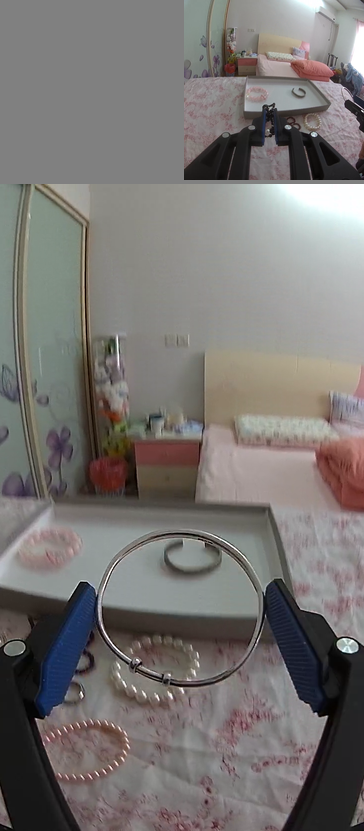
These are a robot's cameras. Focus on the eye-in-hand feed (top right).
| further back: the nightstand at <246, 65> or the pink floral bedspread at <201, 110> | The nightstand. |
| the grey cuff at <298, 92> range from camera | 0.372 metres. |
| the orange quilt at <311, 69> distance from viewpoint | 1.192 metres. |
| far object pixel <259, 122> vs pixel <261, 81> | Pixel <261, 81>. |
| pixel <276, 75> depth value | 1.199 metres. |
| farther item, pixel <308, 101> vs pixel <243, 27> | Pixel <243, 27>. |
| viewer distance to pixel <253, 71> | 1.946 metres. |
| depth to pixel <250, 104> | 0.271 metres. |
